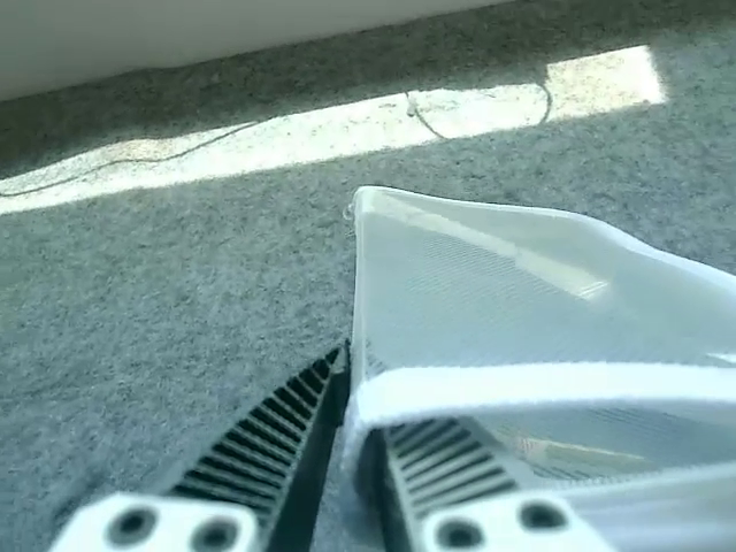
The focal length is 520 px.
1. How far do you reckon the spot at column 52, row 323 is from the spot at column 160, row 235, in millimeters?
approx 80 mm
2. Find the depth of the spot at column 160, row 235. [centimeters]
Roughly 33.5 cm.
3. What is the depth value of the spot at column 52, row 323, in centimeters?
Looks like 30.0 cm.
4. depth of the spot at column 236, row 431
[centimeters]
Approximately 9.8 cm.
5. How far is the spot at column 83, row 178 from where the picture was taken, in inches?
Depth: 14.8 in.
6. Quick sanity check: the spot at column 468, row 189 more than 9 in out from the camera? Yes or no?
yes
